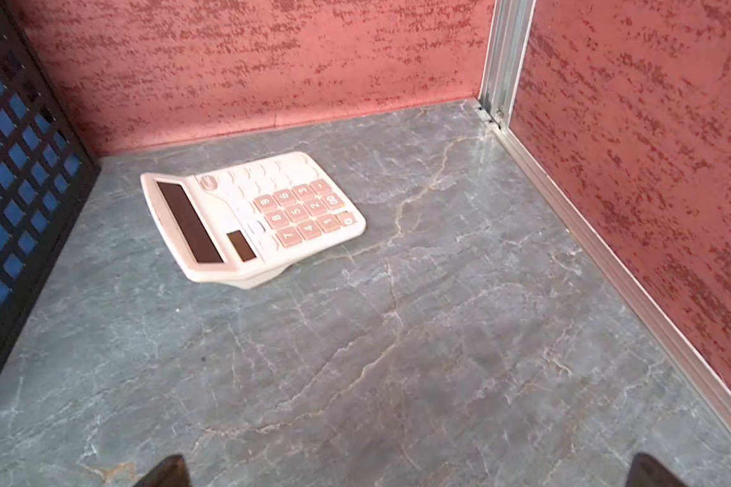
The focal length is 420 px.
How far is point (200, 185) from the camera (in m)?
0.354
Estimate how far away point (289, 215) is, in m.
0.347
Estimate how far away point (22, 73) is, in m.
0.313
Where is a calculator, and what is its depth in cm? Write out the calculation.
Position in the image: (249, 217)
Edges: (162, 235), (356, 208)
Apparent span = sqrt((356 - 162)**2 + (235 - 208)**2) = 196 px
Actual span ~ 14.8 cm
Depth = focal length * actual span / apparent span = 420 * 14.8 / 196 = 31.7 cm
